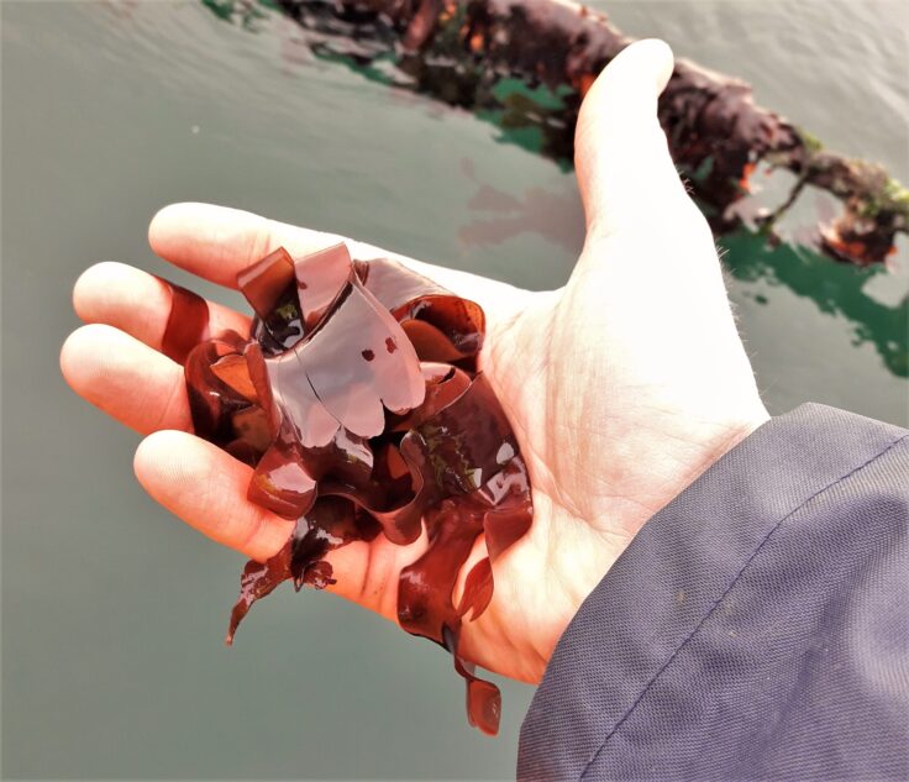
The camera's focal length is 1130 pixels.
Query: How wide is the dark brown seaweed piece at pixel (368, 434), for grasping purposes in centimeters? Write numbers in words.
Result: Seven centimetres
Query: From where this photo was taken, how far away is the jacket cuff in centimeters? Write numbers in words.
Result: Twenty-six centimetres
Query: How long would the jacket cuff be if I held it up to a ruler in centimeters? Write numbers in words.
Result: Eleven centimetres
